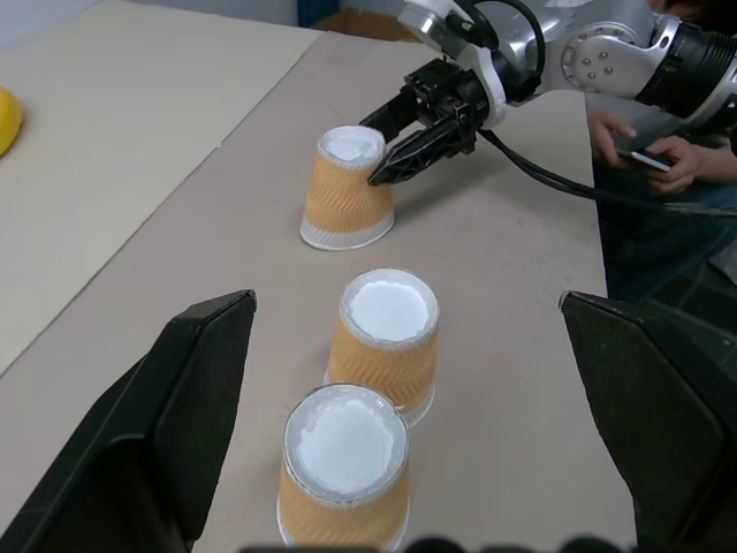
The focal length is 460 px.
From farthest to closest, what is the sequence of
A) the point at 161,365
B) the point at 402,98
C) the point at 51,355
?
the point at 402,98
the point at 51,355
the point at 161,365

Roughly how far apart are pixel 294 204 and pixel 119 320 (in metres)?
0.174

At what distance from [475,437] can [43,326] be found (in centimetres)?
30.1

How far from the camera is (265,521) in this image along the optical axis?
23.6 cm

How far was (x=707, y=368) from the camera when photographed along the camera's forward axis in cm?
6.7

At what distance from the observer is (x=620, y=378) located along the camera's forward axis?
0.266ft

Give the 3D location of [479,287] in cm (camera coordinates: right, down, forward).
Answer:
(8.7, 0.7, 35.5)

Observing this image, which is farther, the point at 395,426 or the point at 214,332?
the point at 395,426

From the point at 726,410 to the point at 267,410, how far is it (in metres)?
0.252

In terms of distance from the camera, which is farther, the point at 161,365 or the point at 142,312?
the point at 142,312

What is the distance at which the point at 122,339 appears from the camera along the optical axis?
1.020 feet

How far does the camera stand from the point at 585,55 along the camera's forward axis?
12.63 inches

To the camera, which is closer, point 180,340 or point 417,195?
point 180,340

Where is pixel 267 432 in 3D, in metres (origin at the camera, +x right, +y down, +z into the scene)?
(-0.060, 0.092, 0.269)

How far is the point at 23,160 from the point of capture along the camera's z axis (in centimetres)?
44.5

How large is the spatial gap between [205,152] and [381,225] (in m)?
0.217

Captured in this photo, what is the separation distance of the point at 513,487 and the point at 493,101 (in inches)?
10.24

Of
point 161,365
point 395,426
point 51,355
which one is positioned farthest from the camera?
point 51,355

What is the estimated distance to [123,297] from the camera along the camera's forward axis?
0.335 metres

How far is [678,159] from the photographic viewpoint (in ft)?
2.371

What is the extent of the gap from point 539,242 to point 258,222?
24.5 centimetres

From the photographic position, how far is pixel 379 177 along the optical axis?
0.336 metres

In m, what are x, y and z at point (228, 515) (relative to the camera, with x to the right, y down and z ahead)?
(-0.074, 0.126, 0.237)
